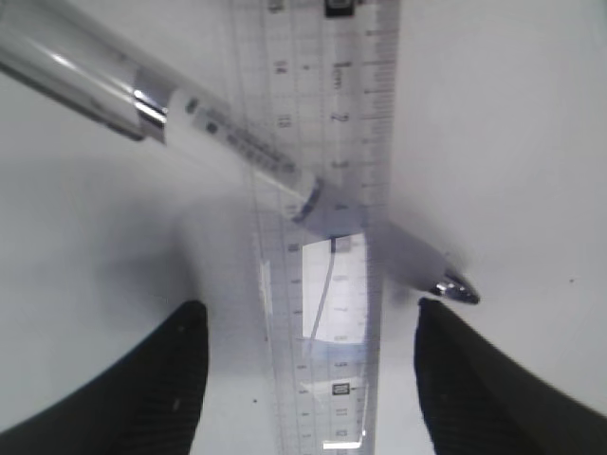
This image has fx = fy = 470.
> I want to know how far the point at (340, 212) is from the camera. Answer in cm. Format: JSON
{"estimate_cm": 10.4}
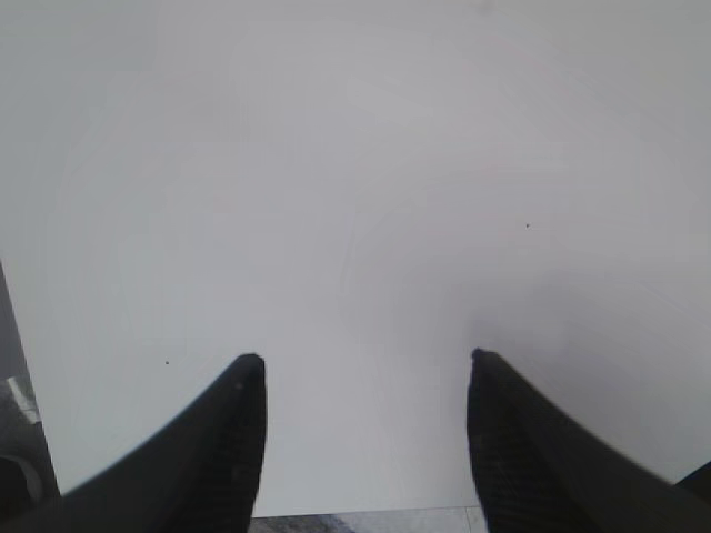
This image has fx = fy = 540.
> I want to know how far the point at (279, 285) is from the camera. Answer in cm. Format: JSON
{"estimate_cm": 34.5}
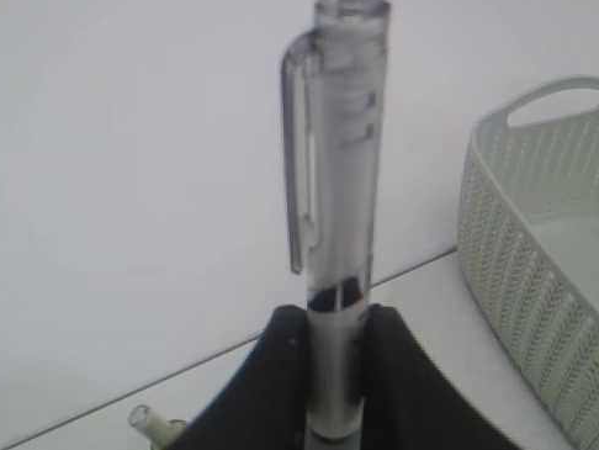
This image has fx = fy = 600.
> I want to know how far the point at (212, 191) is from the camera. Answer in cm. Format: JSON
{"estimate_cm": 37.9}
